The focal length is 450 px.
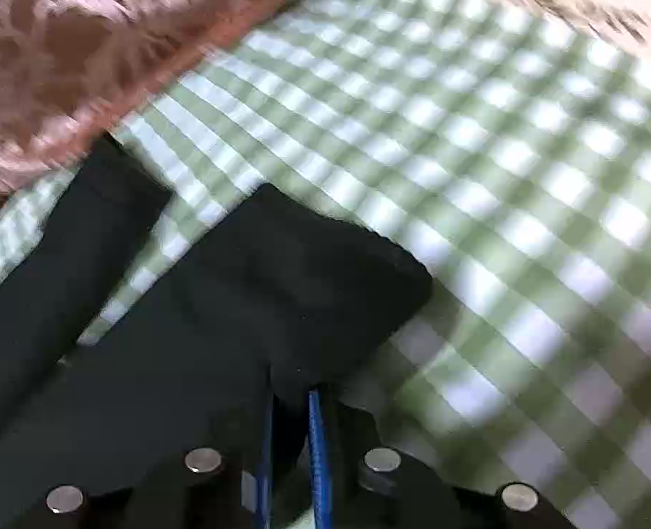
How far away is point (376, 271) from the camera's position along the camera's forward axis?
157 mm

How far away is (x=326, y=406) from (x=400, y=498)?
3.6 centimetres

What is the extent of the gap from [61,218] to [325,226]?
0.717 ft

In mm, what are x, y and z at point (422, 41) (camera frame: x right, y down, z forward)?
(60, -132, 237)

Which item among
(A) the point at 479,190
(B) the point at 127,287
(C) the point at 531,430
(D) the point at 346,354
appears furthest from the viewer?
(B) the point at 127,287

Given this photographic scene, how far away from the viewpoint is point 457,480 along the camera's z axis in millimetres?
122

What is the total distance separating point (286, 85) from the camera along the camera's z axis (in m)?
0.271

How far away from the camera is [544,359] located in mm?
128

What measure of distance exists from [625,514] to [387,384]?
94 millimetres

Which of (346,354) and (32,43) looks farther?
(32,43)

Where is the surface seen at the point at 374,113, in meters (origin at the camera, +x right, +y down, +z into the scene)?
(0.027, -0.079, 0.223)

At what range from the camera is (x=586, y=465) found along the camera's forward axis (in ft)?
0.348

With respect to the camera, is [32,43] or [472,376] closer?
[472,376]

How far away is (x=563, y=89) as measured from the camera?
174 millimetres

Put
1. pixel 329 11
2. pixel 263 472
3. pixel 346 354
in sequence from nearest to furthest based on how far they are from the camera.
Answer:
pixel 263 472
pixel 346 354
pixel 329 11

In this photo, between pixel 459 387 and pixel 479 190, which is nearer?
pixel 459 387

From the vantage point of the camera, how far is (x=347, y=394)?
0.153 m

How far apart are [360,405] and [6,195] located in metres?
0.450

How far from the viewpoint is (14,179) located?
0.368 meters

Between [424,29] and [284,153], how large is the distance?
0.119 metres

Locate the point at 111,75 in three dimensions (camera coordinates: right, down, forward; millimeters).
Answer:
(-183, -166, 329)

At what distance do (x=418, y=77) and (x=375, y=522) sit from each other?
216mm

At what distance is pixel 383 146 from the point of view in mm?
207
